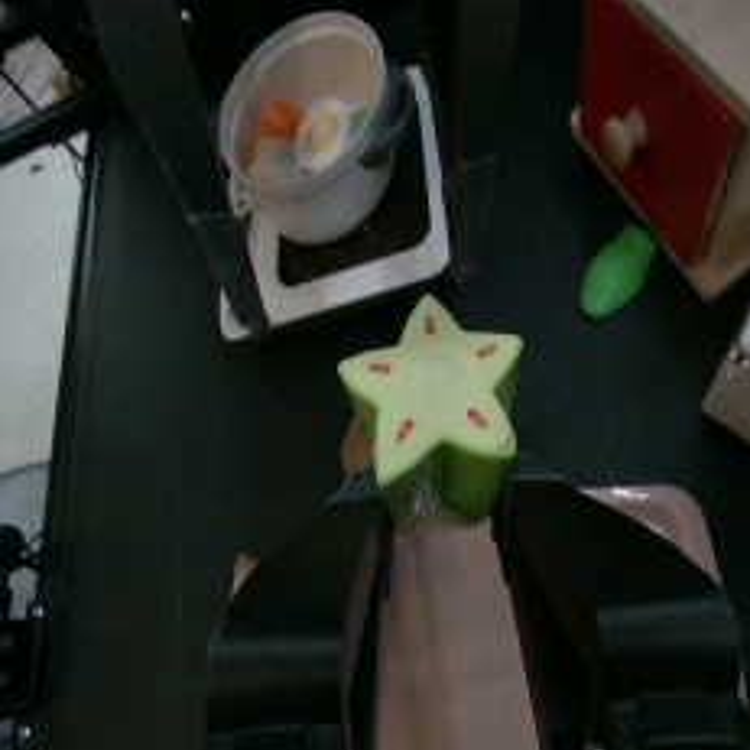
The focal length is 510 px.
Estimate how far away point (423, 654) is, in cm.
27.2
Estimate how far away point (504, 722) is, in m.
0.253
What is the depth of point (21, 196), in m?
0.506
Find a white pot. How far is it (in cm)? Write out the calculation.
Position in the image: (313, 60)
Edges: (232, 89), (393, 159)
Apparent size = sqrt((393 - 232)^2 + (159 - 89)^2) = 176 px
Real size ≈ 11.0 cm
Depth = focal length * real size / apparent size = 510 * 11.0 / 176 = 31.9 cm
